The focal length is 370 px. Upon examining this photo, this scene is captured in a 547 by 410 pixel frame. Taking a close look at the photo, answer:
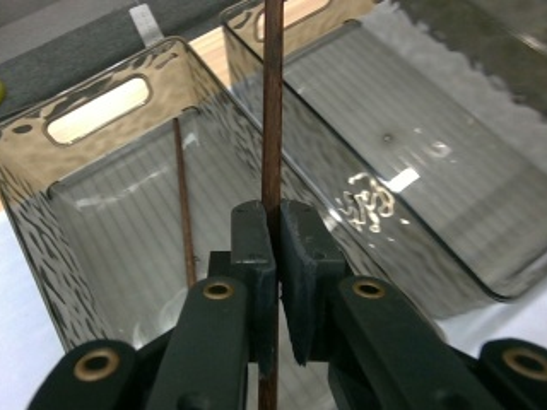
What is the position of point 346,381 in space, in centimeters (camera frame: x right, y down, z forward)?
(1.3, 3.2, 6.8)

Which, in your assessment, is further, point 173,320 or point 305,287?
point 173,320

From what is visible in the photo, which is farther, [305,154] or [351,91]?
[351,91]

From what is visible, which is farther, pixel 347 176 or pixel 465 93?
pixel 465 93

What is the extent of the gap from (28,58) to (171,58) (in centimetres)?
136.8

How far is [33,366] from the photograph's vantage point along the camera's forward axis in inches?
9.32

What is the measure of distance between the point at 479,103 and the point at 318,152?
0.153 metres

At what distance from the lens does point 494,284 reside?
0.264 meters

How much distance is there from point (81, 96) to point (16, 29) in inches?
60.06

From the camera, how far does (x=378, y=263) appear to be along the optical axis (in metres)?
0.194

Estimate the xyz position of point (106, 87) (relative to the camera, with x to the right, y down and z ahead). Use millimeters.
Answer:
(-119, -84, 255)

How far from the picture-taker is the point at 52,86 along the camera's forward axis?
122.3cm

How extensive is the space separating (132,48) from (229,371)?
4.815 feet

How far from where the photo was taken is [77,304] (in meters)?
0.217

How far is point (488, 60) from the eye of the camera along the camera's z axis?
0.948 feet

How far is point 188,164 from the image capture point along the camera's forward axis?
0.302m

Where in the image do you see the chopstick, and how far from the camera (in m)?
(183,205), 0.281 m

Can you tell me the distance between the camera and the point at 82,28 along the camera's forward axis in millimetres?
1347
